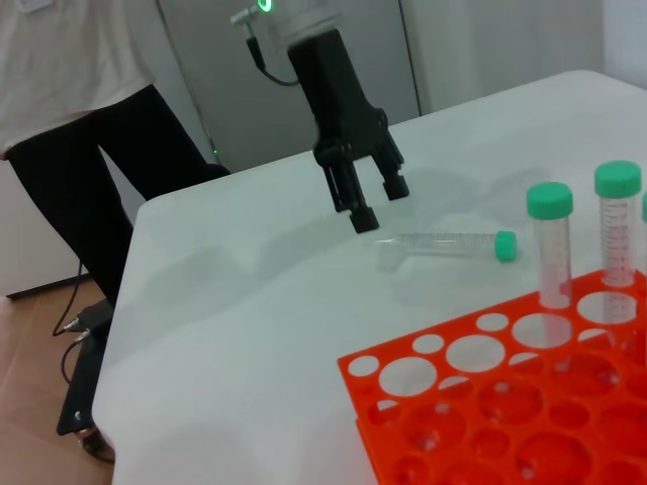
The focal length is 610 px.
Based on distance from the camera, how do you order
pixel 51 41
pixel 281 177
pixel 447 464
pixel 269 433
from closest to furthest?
pixel 447 464 < pixel 269 433 < pixel 281 177 < pixel 51 41

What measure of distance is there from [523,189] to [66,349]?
2.082 metres

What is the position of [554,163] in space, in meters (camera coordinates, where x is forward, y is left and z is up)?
(0.625, -0.227, 0.082)

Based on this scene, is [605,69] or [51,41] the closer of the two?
[605,69]

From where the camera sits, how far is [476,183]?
0.626 metres

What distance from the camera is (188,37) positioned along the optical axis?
2233mm

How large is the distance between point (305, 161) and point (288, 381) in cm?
40.4

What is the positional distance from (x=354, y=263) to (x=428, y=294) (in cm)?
8.8

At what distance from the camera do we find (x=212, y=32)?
7.252 feet

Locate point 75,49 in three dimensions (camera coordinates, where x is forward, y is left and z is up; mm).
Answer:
(1209, 499, 382)

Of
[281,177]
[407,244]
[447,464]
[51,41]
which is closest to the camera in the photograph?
[447,464]

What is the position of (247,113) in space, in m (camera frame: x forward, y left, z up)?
(2.379, 0.323, 0.507)

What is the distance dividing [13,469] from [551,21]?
183.0cm

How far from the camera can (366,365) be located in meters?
0.347

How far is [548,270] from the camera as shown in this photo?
32.6 centimetres

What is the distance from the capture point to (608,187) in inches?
11.96

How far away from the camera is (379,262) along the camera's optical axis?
1.769ft

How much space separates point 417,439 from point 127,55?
46.24 inches

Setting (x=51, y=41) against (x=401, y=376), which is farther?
(x=51, y=41)

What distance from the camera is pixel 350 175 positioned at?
521 millimetres

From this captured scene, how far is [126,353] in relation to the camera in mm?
507

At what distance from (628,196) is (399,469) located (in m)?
0.172

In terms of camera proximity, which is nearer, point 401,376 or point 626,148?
point 401,376
